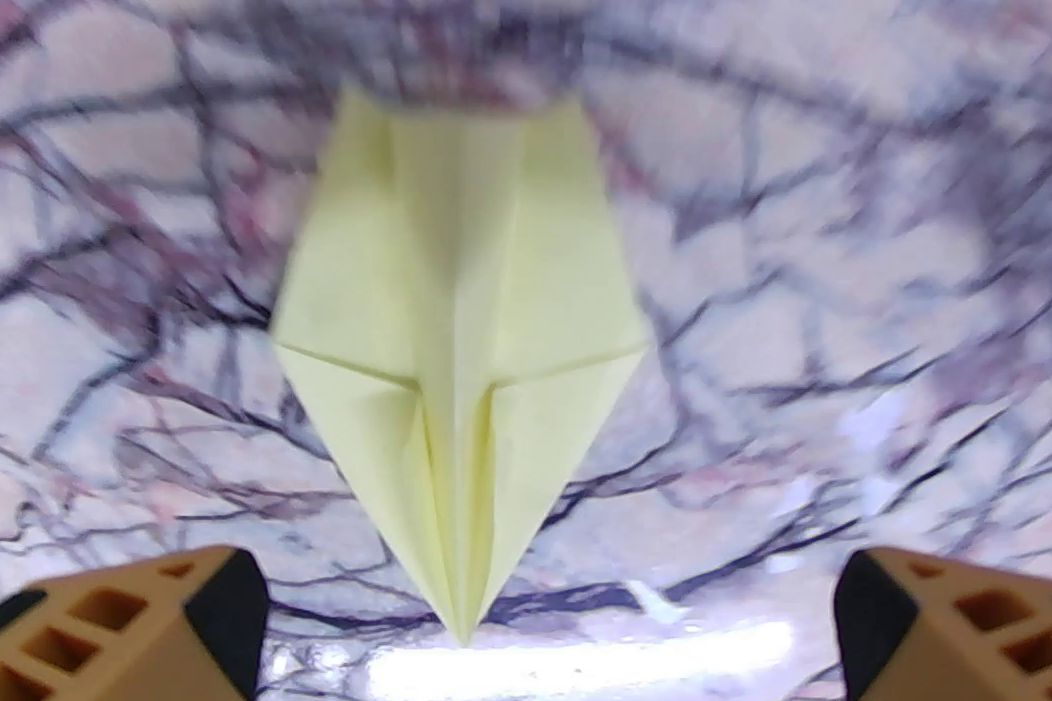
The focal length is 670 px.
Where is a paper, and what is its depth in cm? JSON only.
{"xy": [458, 330], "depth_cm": 23.4}
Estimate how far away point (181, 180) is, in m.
0.23
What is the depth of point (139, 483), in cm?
21.3
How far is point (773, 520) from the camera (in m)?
0.25
